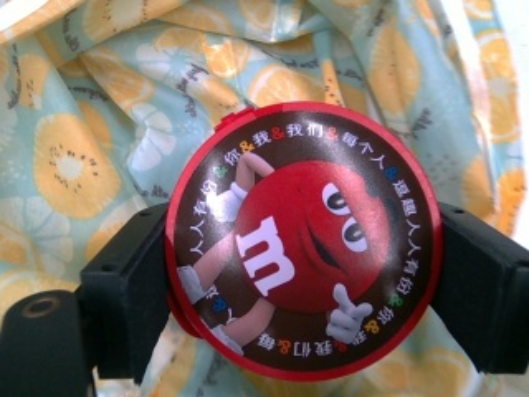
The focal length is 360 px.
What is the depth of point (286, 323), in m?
0.082
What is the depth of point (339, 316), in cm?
8.2
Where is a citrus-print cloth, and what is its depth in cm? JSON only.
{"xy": [73, 103], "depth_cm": 15.2}
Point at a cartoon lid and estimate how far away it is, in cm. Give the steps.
Position in the image: (303, 229)
Edge pixels: (167, 241), (440, 241)
Span in pixels = 440 - 167 = 273 px
Actual span ≈ 6.4 cm
Distance = focal length * actual span / span in pixels = 360 * 6.4 / 273 = 8.4 cm
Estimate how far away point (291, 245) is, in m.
0.082
